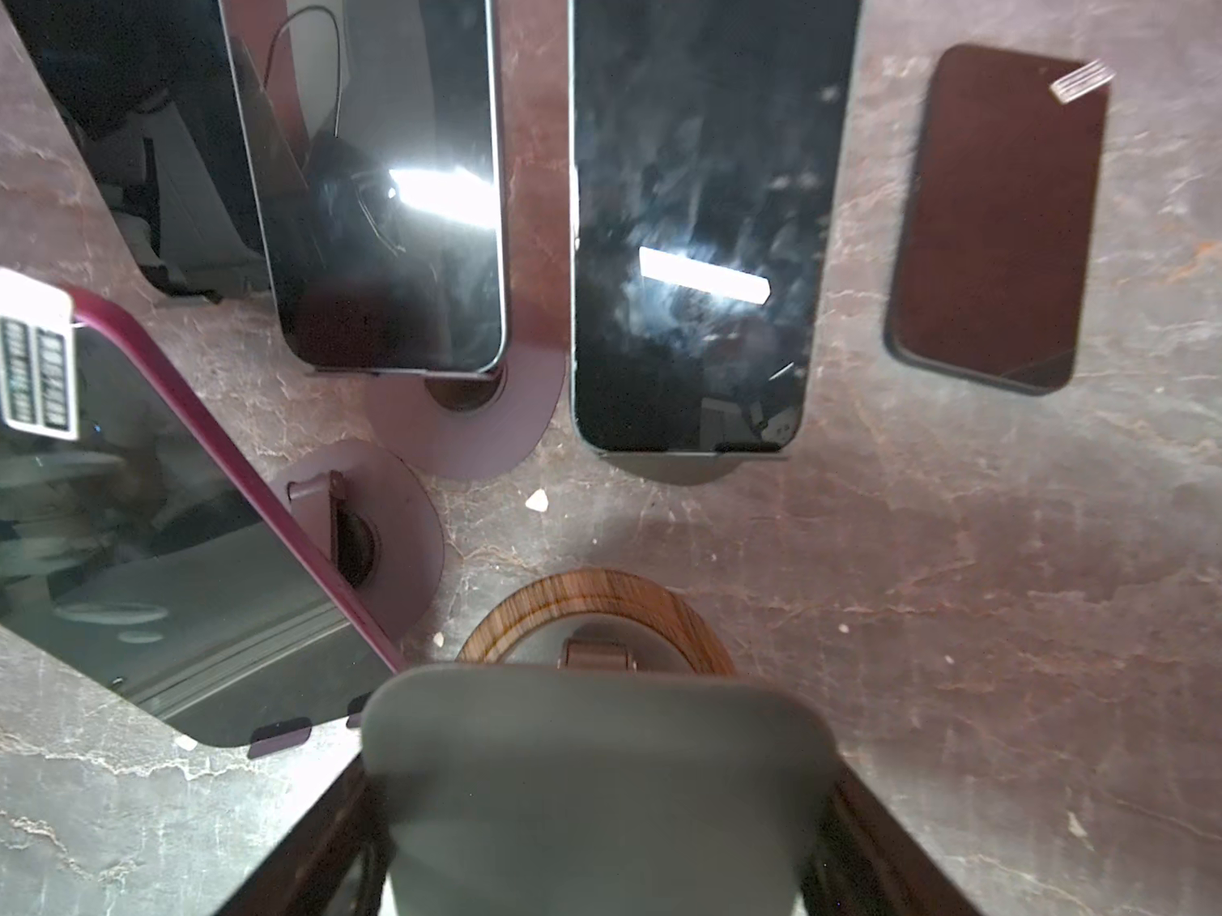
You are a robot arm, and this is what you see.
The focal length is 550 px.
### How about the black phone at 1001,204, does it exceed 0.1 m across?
no

